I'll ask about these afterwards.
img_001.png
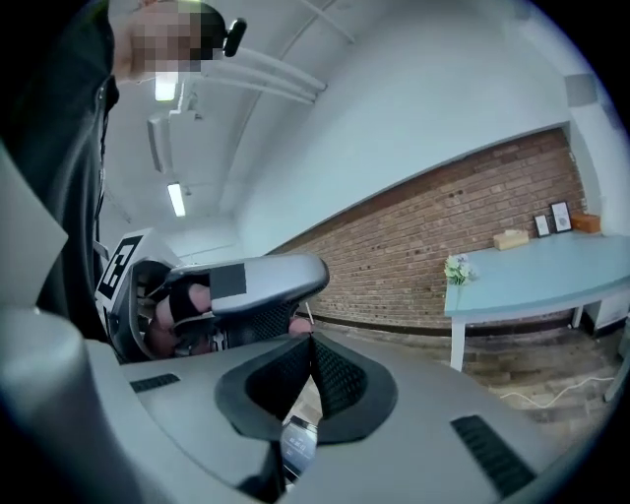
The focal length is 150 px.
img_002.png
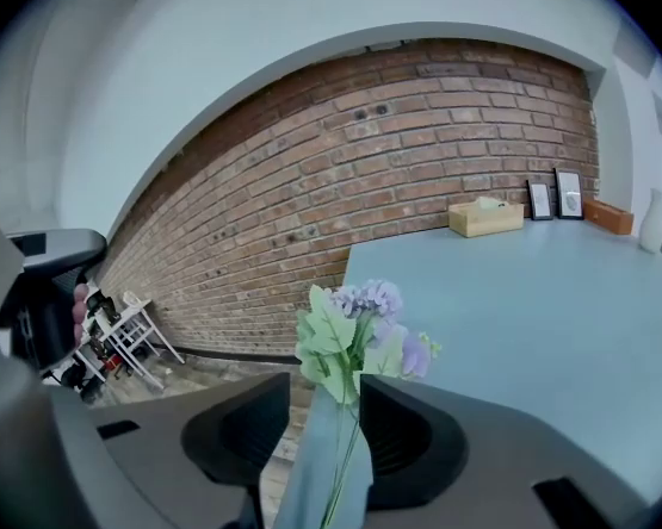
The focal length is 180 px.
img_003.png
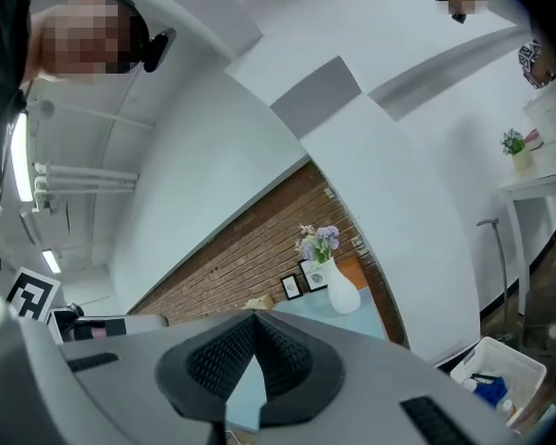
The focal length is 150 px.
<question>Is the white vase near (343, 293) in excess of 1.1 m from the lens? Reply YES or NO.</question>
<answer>NO.</answer>
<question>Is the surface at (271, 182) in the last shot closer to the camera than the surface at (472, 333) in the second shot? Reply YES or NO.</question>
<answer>NO.</answer>
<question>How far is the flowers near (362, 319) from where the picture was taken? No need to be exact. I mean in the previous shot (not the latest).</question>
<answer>Around 0.2 m.</answer>
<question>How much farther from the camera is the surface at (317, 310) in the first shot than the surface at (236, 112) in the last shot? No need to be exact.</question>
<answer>1.4 m.</answer>
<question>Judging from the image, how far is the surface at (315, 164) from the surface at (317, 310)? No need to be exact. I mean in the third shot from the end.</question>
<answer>Around 2.1 m.</answer>
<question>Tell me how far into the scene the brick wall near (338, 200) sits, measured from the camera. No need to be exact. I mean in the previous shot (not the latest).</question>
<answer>Around 0.7 m.</answer>
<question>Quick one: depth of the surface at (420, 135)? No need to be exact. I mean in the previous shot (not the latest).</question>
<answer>Around 0.5 m.</answer>
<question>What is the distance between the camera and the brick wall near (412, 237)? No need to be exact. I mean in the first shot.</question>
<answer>Around 1.1 m.</answer>
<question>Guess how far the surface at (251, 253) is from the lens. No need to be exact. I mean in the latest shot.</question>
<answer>Around 1.1 m.</answer>
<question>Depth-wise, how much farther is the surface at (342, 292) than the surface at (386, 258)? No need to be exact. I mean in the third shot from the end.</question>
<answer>Around 0.5 m.</answer>
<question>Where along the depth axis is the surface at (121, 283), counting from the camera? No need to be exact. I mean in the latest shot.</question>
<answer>Around 2.2 m.</answer>
